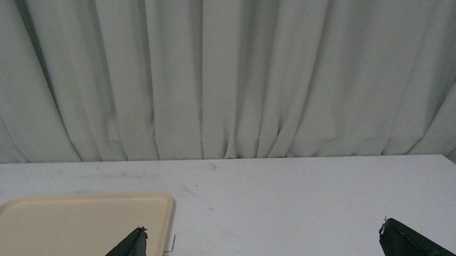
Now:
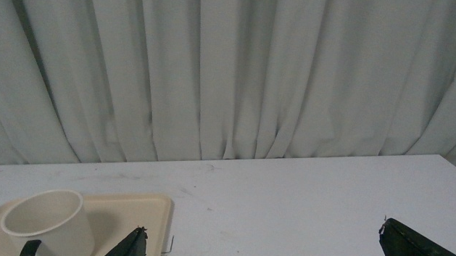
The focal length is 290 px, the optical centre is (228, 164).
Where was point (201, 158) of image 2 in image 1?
[202, 157]
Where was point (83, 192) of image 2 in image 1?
[85, 191]
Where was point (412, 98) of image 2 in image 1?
[414, 98]
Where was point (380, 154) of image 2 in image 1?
[382, 153]
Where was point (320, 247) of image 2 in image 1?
[322, 247]
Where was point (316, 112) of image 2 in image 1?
[318, 111]
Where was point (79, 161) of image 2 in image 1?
[81, 160]
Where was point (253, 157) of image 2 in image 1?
[255, 156]
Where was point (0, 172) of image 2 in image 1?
[2, 171]
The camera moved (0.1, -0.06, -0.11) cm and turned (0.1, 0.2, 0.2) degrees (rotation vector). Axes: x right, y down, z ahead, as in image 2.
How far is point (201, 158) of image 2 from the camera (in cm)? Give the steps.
Same point in image 1: (202, 157)
Lens distortion: small
Without the rotation = (202, 157) rotated by (-0.1, -0.2, -0.2) degrees = (201, 158)
Shift in x = 201 − 201 = 0 px, too small to triangulate
Depth ≈ 67.2 cm
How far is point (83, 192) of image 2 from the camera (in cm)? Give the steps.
Same point in image 1: (85, 191)
Lens distortion: small
Without the rotation = (85, 191) rotated by (-0.1, -0.2, -0.2) degrees = (84, 192)
Shift in x = 84 − 83 = 1 px, too small to triangulate
Depth ≈ 56.9 cm
